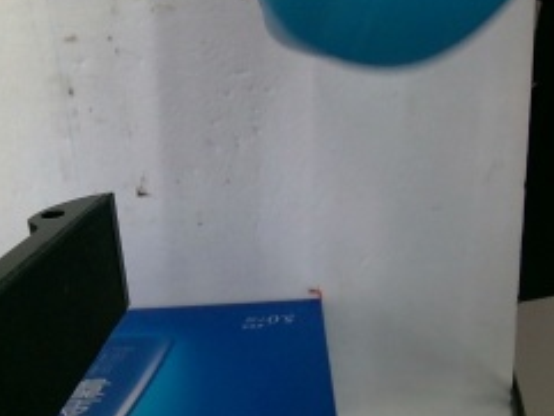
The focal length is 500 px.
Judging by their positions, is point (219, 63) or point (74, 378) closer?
point (74, 378)

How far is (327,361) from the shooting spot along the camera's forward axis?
0.887 ft

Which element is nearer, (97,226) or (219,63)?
(97,226)

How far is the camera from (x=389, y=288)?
0.347 meters

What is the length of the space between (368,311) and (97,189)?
202mm

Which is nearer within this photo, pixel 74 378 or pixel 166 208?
pixel 74 378

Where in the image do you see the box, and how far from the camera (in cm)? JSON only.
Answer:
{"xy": [219, 401], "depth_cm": 24.4}

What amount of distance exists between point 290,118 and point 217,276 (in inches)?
4.70

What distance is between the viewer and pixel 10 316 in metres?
0.069

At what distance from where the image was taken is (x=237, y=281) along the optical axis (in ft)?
1.144

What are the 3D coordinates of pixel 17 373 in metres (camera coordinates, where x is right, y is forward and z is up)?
(-0.035, 0.070, -0.022)

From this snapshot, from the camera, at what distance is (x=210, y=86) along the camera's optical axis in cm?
31.7

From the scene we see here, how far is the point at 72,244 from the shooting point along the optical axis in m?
0.083

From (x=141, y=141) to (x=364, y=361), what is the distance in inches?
8.63

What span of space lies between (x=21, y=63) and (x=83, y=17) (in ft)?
0.160

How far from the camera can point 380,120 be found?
0.318 metres

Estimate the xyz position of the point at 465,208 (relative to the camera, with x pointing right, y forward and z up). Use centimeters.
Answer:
(12.9, 33.2, 0.0)

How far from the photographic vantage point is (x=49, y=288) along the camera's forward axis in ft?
0.254
